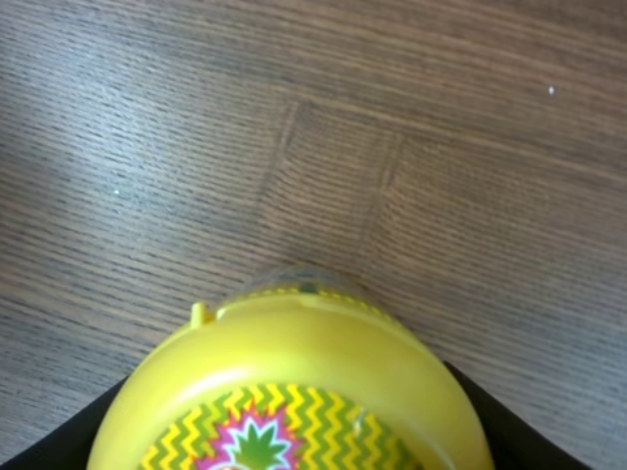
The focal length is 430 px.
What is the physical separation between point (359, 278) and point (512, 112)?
0.252ft

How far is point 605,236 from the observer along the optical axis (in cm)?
14.5

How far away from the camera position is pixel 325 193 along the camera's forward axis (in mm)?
145

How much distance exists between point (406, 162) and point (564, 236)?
5.9 centimetres

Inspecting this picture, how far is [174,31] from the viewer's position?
0.480 ft

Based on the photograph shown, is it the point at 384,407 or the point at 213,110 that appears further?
the point at 213,110

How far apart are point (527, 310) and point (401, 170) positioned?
0.208 feet

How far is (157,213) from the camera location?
14.5 centimetres

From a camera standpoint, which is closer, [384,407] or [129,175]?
[384,407]

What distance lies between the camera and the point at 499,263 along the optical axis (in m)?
0.14

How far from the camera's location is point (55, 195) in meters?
0.14

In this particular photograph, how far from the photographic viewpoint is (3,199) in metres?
0.14

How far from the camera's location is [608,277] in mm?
145

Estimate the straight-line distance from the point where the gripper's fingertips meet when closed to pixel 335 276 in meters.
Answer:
0.05

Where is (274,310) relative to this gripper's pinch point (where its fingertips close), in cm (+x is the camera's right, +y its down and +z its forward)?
(-0.1, -2.4, -3.8)

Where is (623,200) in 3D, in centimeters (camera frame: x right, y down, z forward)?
(10.4, -1.2, 14.5)

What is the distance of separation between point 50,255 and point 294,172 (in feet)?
0.30

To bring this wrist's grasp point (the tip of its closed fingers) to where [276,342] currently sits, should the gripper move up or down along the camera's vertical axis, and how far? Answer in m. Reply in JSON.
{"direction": "up", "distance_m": 0.021}

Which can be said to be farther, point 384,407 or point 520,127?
point 520,127

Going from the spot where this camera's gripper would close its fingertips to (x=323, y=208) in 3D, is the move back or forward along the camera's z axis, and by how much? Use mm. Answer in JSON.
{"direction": "forward", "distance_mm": 50}

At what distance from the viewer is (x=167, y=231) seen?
0.14m

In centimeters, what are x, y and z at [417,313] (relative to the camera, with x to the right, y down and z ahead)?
(3.5, 2.7, 14.5)

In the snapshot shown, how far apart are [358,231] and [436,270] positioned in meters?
0.03

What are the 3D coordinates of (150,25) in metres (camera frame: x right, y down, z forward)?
(-0.057, -0.074, 0.146)

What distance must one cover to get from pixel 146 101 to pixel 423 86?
96mm
